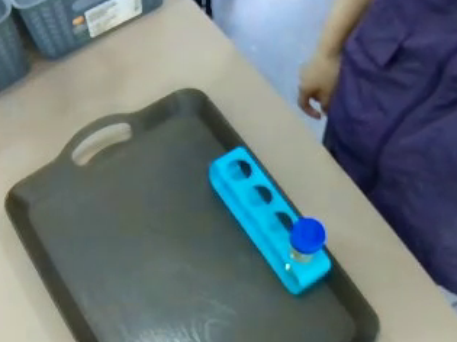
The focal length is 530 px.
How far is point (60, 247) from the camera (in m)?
0.610
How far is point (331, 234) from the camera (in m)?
0.612
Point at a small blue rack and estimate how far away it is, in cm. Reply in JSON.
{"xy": [264, 213], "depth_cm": 55.8}
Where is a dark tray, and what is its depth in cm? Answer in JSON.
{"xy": [193, 336], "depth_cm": 57.0}
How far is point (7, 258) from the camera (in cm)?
60.9
